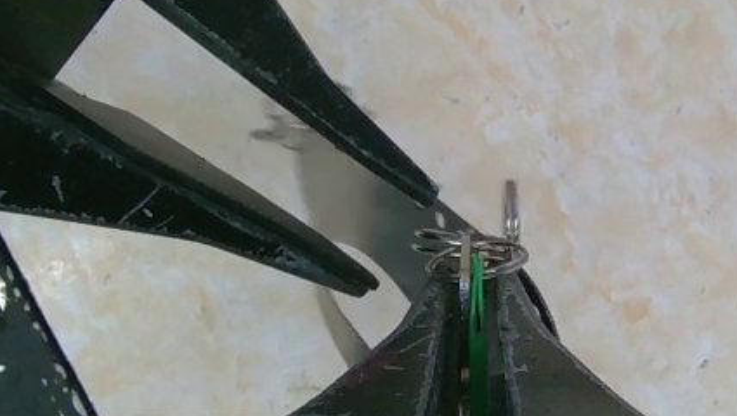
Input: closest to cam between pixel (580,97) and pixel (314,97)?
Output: pixel (314,97)
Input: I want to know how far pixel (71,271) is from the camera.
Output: 15.5 inches
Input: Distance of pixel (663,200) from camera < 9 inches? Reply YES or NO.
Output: NO
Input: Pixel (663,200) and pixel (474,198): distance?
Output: 4.7 inches
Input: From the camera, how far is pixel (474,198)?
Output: 16.5 inches
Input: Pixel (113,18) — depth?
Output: 15.6 inches
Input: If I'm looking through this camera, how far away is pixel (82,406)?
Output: 15.4 inches
